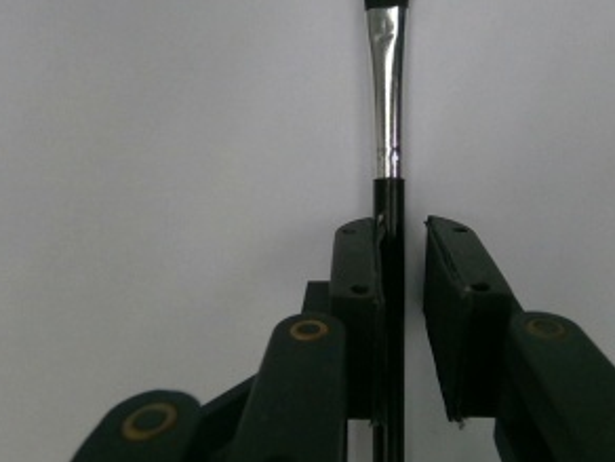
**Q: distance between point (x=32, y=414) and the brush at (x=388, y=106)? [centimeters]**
about 11.6 centimeters

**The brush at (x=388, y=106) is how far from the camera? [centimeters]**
about 10.9 centimeters

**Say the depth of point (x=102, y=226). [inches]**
about 4.7 inches

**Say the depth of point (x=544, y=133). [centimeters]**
about 10.7 centimeters

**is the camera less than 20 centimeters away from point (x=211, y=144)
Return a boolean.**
true

